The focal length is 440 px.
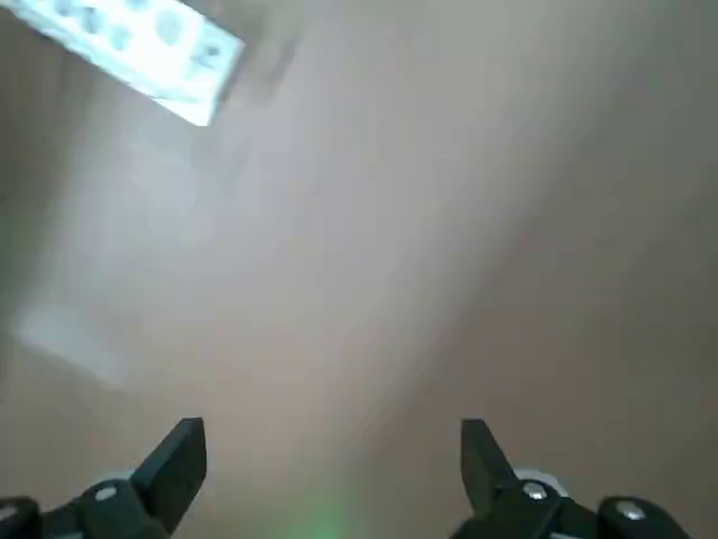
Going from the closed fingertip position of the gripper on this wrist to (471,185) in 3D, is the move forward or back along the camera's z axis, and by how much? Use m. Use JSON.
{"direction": "forward", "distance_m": 0.312}

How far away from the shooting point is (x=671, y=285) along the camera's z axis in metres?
0.468

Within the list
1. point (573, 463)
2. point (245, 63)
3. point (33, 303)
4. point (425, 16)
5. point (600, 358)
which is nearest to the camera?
point (425, 16)

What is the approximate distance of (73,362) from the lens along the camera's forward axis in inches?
23.22

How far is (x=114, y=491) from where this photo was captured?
0.097 meters

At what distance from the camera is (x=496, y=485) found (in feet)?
0.345

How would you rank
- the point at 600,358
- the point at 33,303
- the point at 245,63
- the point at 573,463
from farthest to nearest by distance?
1. the point at 33,303
2. the point at 573,463
3. the point at 600,358
4. the point at 245,63

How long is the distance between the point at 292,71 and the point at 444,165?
19.1 cm

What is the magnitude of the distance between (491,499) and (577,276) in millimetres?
430

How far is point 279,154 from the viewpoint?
1.589 ft

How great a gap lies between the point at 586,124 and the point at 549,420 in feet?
1.125

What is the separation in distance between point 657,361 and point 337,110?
1.499 feet

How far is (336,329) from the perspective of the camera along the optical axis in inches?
20.87

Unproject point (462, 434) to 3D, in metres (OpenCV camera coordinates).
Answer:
(0.032, 0.052, 0.138)

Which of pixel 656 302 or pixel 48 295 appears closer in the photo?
pixel 656 302

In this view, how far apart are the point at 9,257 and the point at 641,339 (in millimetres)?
782

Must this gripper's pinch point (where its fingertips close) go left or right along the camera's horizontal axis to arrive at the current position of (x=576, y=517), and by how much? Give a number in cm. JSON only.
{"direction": "right", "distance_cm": 5.6}

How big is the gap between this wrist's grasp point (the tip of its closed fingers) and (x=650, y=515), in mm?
96

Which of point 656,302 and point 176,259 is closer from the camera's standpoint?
point 656,302

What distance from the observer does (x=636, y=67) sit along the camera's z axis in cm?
42.1

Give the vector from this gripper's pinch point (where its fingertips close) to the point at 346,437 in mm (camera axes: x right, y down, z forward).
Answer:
(-10, 163, 412)

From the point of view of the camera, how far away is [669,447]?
0.516m

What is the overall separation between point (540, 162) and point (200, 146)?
374 millimetres

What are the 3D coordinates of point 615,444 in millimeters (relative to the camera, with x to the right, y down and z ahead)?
(310, 210, 523)

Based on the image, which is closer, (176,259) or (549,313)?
(549,313)

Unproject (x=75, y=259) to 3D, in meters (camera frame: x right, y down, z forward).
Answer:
(-0.363, -0.015, 0.549)

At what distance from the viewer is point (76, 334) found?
577 mm
